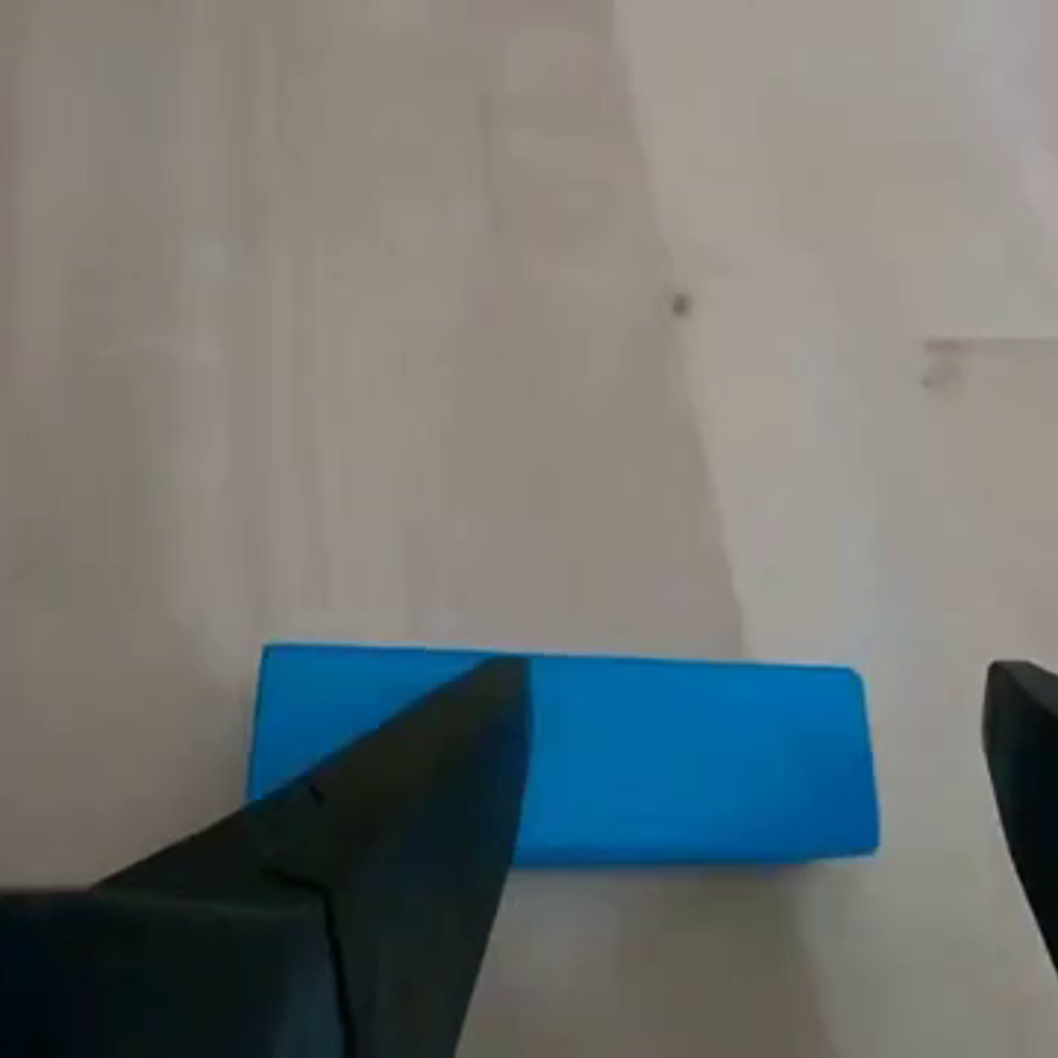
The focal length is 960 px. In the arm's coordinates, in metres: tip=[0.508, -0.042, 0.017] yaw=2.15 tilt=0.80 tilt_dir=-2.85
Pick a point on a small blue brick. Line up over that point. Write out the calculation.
Small blue brick: at (601, 771)
Spot straight below the gripper: (739, 709)
Gap right in the image ≈ -0.016 m
Gap up in the image ≈ -0.008 m
Image right, in the arm's axes = (cos(yaw), sin(yaw)) = (cos(2.15), sin(2.15)) = (-0.547, 0.837)
Image up, in the arm's axes = (-sin(yaw), cos(yaw)) = (-0.837, -0.547)
Move = gap right * image right + gap up * image up = -0.016 * (-0.547, 0.837) + (-0.008) * (-0.837, -0.547) = (0.015, -0.009) m
New position = tip + move = (0.508, -0.042) + (0.015, -0.009) = (0.523, -0.051) m
Distance to move = sqrt(0.015^2 + (-0.009)^2) = 0.017 m
Lined up already (within 0.02 m)? 0.017 < 0.02, so yes
